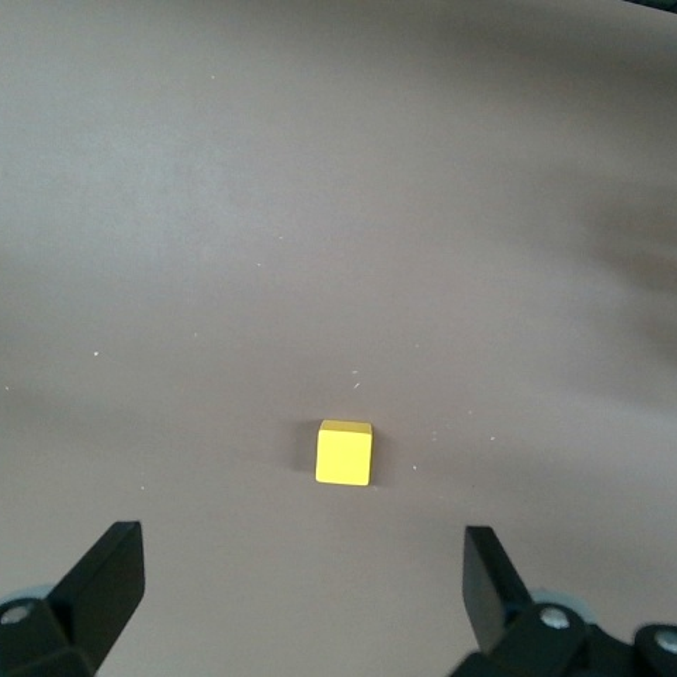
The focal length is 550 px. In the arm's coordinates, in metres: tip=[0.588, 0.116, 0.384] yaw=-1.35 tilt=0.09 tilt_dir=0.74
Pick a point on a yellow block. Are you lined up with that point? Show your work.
Yellow block: at (346, 440)
Spot straight below the gripper: (348, 385)
Error right in the picture ≈ -0.001 m
Error up in the picture ≈ -0.047 m
Picture right, in the arm's axes = (cos(yaw), sin(yaw)) = (cos(-1.35), sin(-1.35)) = (0.219, -0.976)
Picture up, in the arm's axes = (-sin(yaw), cos(yaw)) = (0.976, 0.219)
Move = error right × picture right + error up × picture up = -0.001 × (0.219, -0.976) + (-0.047) × (0.976, 0.219) = (-0.046, -0.009) m
Target = tip + move = (0.588, 0.116) + (-0.046, -0.009) = (0.542, 0.107) m
Length of the move = √((-0.046)² + (-0.009)²) = 0.047 m
Lined up (within 0.02 m)? 0.047 ≥ 0.02, so no
